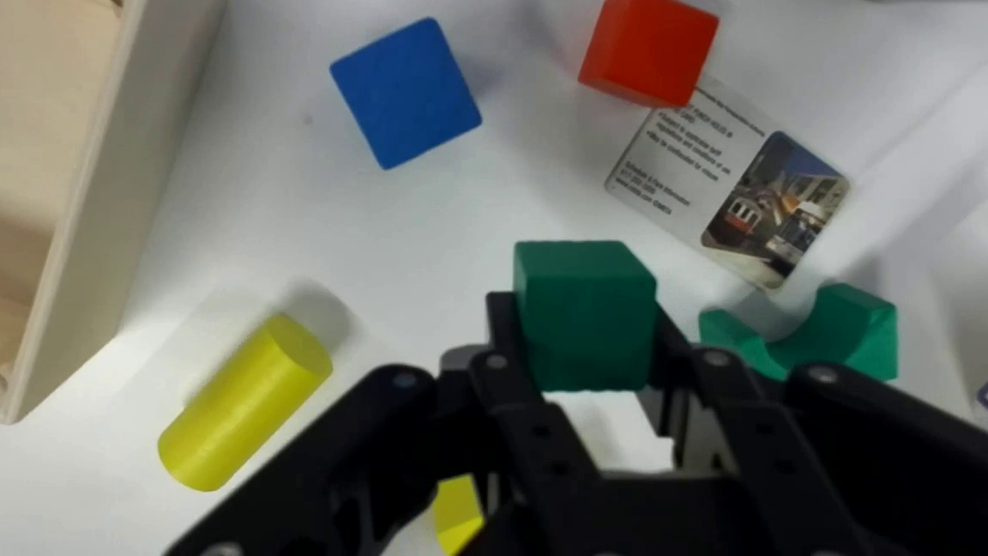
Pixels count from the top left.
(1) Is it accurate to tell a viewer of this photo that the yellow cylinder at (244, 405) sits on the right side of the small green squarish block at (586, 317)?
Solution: no
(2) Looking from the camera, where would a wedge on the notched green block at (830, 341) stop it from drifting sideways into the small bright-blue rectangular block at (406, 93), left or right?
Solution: left
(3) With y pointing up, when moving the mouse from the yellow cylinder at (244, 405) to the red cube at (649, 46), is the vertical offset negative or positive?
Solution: positive
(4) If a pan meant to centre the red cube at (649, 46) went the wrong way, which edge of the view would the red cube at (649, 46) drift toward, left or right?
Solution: right
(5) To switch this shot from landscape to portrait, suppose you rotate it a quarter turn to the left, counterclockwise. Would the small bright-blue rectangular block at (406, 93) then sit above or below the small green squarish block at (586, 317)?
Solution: below
